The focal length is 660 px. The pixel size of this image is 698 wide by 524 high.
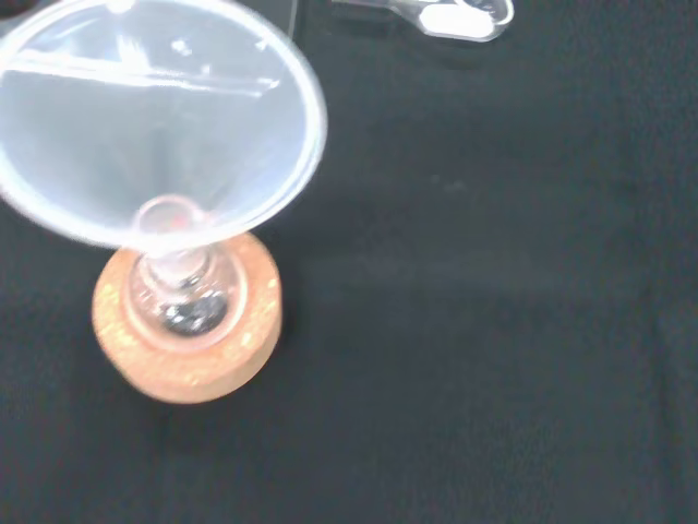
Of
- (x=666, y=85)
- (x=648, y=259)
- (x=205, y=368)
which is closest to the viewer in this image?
(x=205, y=368)

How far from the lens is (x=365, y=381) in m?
0.31

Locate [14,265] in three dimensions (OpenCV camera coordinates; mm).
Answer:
(-162, 1, 323)

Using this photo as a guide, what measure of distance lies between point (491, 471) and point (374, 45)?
0.814ft

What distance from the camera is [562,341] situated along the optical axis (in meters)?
0.33

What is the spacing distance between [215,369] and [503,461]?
13.4 cm

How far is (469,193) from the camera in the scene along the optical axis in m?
0.36

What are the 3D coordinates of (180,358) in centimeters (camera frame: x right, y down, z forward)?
(-7.3, 4.1, 28.3)

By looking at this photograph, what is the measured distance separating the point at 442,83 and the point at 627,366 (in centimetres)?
18.6

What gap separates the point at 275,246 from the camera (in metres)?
0.34

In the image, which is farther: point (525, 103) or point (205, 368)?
point (525, 103)

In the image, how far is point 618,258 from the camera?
1.144ft

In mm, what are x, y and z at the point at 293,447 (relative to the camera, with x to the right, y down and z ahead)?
(-26, 82, 297)

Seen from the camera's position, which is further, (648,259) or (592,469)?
(648,259)

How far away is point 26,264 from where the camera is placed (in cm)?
32.4

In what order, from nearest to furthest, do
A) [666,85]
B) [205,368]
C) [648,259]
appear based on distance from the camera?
[205,368], [648,259], [666,85]

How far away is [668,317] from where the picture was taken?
0.34 meters

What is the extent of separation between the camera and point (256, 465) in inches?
11.51

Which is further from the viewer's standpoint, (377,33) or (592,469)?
(377,33)

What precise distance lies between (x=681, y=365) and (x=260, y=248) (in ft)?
0.69

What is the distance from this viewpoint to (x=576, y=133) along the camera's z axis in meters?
0.38

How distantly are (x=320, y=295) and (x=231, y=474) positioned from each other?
92 mm

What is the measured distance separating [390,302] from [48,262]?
0.17m
